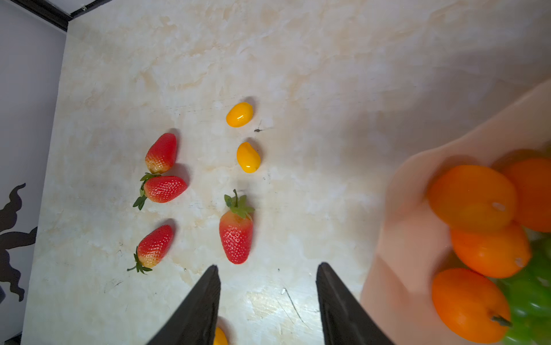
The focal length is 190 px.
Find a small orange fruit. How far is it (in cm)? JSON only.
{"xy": [469, 301], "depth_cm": 13.6}
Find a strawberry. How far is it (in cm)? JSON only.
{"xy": [236, 220], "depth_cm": 21.9}
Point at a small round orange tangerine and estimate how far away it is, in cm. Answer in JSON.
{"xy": [471, 195], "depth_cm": 12.3}
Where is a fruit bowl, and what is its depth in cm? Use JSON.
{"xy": [414, 246], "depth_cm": 15.9}
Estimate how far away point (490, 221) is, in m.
0.122
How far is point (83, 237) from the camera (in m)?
0.367
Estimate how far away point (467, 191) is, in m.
0.125
